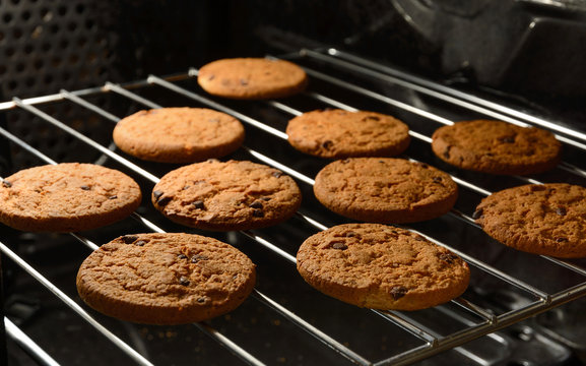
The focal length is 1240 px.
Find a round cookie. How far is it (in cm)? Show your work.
Pixel: (166, 278)
Edges: (76, 282), (255, 276)
Apparent size = sqrt((255 - 76)^2 + (282 - 276)^2) = 179 px
Actual size ≈ 7.0 cm
Depth = focal length * actual size / apparent size = 1240 * 7.0 / 179 = 48.5 cm
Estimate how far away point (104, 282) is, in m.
0.48
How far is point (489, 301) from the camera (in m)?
0.57
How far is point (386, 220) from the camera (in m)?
0.55
